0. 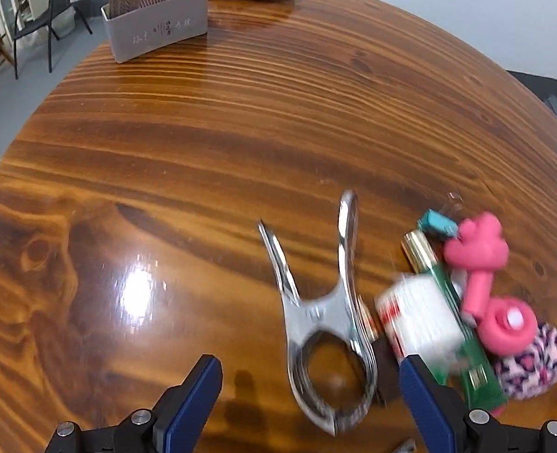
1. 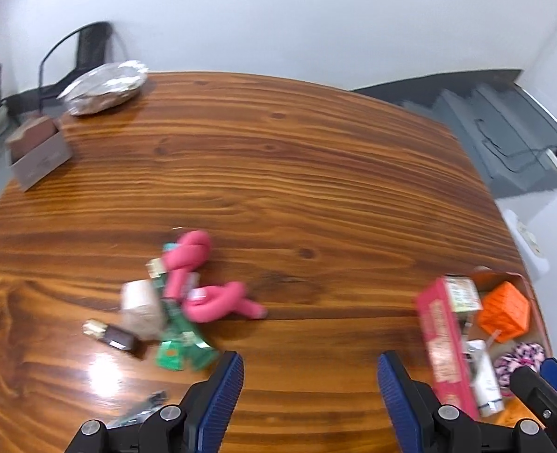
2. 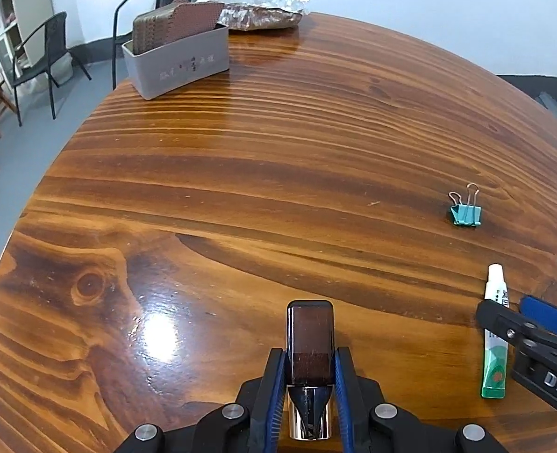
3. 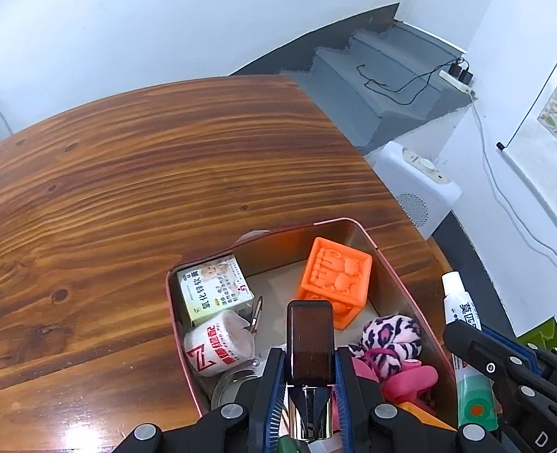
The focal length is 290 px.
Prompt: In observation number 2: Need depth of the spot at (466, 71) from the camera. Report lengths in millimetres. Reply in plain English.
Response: Somewhere near 413 millimeters.

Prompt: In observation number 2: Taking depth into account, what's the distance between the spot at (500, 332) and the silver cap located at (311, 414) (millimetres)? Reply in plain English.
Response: About 120 millimeters, straight-line.

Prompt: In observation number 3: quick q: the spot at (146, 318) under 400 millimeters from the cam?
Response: yep

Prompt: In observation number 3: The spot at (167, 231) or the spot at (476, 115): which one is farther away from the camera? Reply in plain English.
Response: The spot at (476, 115), by depth.

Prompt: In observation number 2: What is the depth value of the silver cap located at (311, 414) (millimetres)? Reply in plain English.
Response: I'd say 95 millimeters.

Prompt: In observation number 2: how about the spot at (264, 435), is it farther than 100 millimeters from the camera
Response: nope

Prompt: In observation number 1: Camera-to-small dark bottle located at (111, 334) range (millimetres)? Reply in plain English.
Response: About 220 millimeters.

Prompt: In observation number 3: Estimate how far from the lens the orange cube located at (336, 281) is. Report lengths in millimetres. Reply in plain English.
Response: Around 219 millimeters.

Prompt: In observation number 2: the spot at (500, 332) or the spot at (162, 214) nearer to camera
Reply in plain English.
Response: The spot at (500, 332) sits closer.

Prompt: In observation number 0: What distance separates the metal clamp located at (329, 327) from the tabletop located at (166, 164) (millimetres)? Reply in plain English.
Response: Somewhere around 148 millimeters.

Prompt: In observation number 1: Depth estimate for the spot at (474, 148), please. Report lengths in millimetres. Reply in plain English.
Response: I'd say 1190 millimeters.

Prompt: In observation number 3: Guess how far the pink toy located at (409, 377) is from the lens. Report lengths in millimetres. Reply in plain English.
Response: Close to 167 millimeters.

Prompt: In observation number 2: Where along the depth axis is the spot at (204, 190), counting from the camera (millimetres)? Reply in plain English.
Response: Approximately 202 millimeters.

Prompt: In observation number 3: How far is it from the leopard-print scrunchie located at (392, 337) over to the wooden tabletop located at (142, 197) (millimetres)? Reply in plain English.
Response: That's roughly 318 millimeters.

